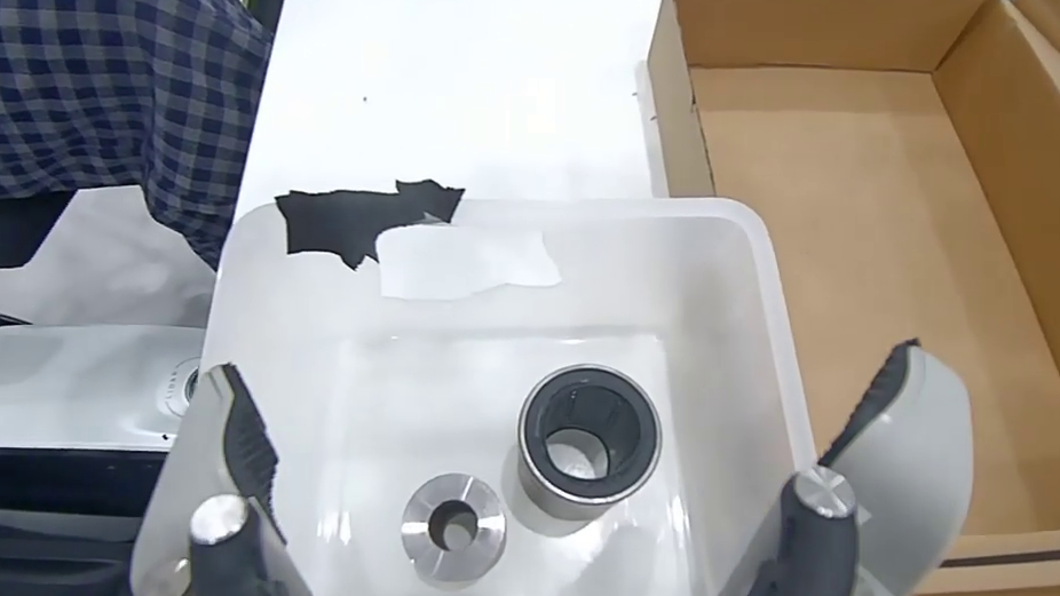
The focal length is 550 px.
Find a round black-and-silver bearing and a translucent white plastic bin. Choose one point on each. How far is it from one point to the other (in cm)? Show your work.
Round black-and-silver bearing: at (596, 451), depth ≈ 26.4 cm
Translucent white plastic bin: at (373, 391), depth ≈ 27.5 cm
Offset across the image ≈ 11.4 cm
Depth offset = 27.5 − 26.4 = 1.1 cm
Distance = √(offset across the image² + depth offset²) = √(11.4² + 1.1²) = 11.5 cm
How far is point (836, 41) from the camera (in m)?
0.351
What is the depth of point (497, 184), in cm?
33.2
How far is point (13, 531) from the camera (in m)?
0.543
